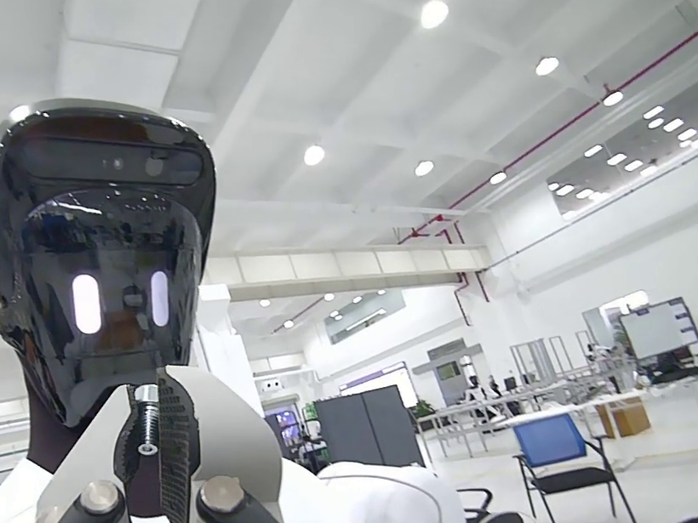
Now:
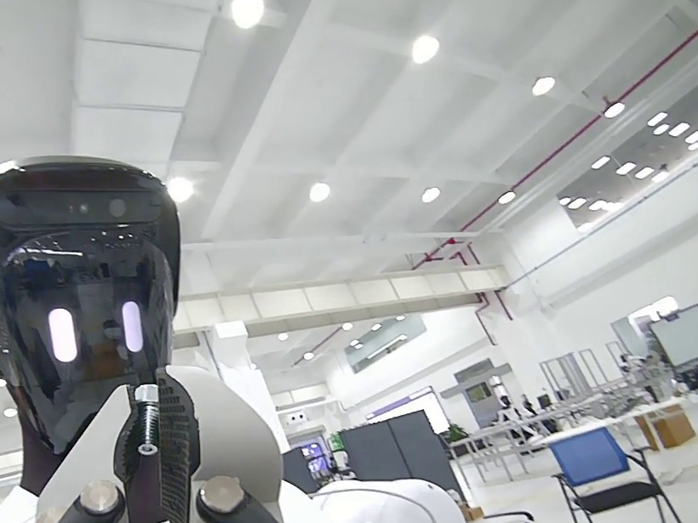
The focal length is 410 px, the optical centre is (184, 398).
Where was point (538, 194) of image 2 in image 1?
[529, 177]
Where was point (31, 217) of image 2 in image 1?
[59, 169]
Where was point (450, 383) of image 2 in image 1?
[423, 359]
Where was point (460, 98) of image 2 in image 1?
[464, 70]
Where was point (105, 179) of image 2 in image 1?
[141, 132]
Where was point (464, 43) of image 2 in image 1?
[474, 13]
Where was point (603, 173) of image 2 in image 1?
[594, 161]
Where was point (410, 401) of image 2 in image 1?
[383, 375]
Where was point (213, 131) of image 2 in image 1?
[209, 79]
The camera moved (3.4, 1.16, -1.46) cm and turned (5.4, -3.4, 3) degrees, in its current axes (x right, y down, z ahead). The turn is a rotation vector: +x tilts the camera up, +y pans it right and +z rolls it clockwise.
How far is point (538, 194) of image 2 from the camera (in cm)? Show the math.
In image 1: (529, 177)
Lens distortion: too large to triangulate
Estimated depth ≈ 528.1 cm
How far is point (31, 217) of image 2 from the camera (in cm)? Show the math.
In image 1: (59, 169)
Lens distortion: small
With the camera's turn undone = (59, 169) rotated by (-5.4, 3.4, -3) degrees = (80, 226)
Disparity in x = 80 - 31 = 49 px
Pixels from centre = 80 - 184 = -104 px
Depth = (focal length · move right - pixels from centre · move ahead) / disparity = (410 · 3.4 - (-104) · (-1.46)) / 49 = (1394 - 151.84) / 49 = 1242.16 / 49 = 25.4 cm
